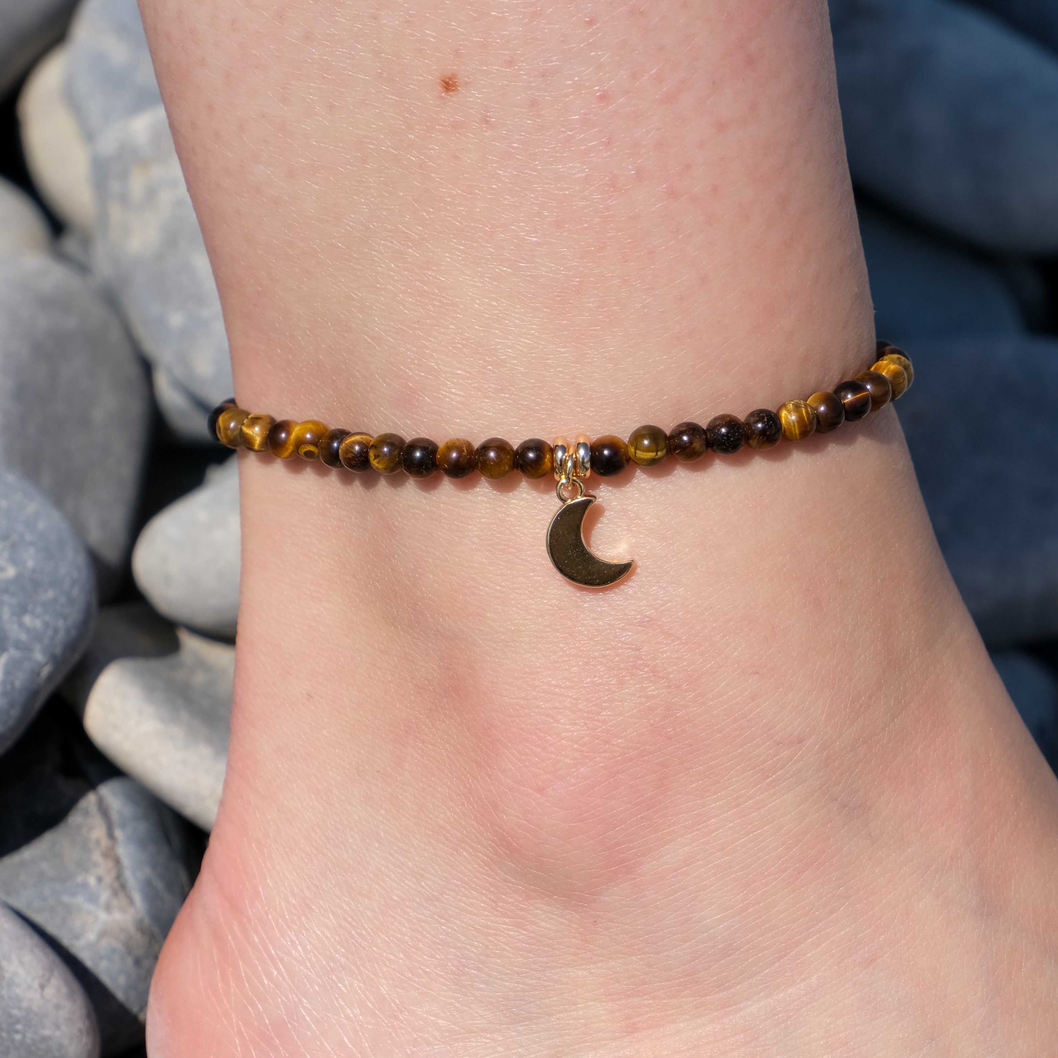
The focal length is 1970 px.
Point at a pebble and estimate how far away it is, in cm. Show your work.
Pixel: (159, 256)
Endpoints: (120, 123), (205, 406)
Size in the image = √((205 - 120)² + (406 - 123)²) = 295 px
Actual size ≈ 4.4 cm
Distance from the camera = focal length × actual size / size in the image = 1970 × 4.4 / 295 = 29.4 cm
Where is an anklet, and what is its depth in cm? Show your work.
Pixel: (571, 453)
Endpoints: (213, 437), (909, 385)
Size in the image = √((909 - 213)² + (437 - 385)²) = 698 px
Actual size ≈ 7.2 cm
Distance from the camera = focal length × actual size / size in the image = 1970 × 7.2 / 698 = 20.3 cm
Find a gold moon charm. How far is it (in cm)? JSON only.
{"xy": [578, 549], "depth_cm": 20.3}
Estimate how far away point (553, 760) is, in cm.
20.7
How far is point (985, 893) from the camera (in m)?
0.218
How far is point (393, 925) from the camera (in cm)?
21.7
